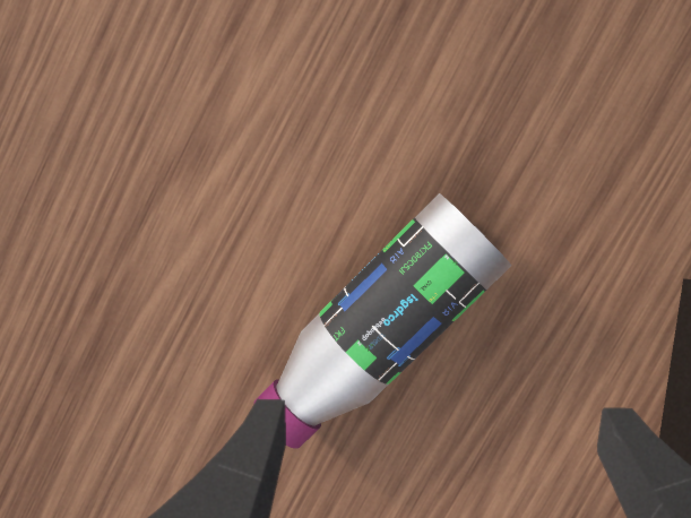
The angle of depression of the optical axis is 82°.
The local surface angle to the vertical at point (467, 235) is 84°.
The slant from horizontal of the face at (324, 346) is 31°.
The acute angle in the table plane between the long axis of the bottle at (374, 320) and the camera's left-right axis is 45°.
